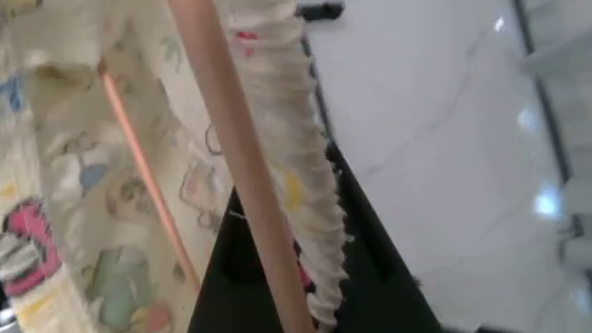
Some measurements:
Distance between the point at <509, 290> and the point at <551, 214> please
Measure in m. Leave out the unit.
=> 0.26
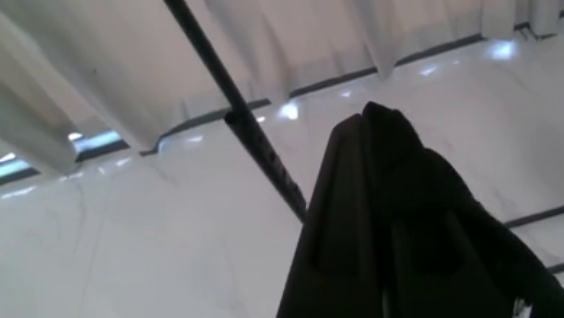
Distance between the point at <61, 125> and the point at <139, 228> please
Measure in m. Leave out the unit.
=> 0.56
